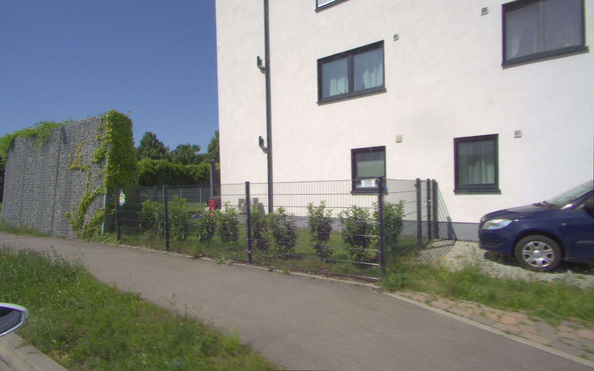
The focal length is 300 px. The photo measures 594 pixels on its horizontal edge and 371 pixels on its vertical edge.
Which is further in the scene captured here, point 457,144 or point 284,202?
point 284,202

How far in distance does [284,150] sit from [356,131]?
268cm

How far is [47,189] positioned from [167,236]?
733 cm

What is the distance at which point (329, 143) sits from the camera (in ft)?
31.4

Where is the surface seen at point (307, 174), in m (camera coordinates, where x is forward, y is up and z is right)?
(10.08, 0.54, 0.32)

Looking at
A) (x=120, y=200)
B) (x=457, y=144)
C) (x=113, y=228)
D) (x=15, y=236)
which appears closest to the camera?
(x=457, y=144)

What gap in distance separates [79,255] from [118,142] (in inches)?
147

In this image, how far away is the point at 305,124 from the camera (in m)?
10.0

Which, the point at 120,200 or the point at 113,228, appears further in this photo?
the point at 113,228

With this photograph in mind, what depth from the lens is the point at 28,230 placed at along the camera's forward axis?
1118cm

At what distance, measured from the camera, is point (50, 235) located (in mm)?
10218

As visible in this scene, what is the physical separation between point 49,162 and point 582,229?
14876mm

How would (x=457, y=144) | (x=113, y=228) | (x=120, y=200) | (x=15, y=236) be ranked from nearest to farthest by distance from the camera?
(x=457, y=144) → (x=120, y=200) → (x=113, y=228) → (x=15, y=236)

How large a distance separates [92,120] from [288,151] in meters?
6.28

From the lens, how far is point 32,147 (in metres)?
12.0

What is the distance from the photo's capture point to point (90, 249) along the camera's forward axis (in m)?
7.35

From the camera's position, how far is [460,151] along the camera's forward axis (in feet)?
25.0

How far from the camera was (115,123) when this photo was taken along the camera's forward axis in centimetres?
907

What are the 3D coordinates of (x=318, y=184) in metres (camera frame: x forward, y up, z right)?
(9.84, 0.23, 0.68)

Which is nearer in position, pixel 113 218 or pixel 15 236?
pixel 113 218

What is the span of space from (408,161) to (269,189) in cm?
477

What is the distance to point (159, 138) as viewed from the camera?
57870 mm

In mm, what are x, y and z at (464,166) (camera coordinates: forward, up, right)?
(7706, 603, 4252)
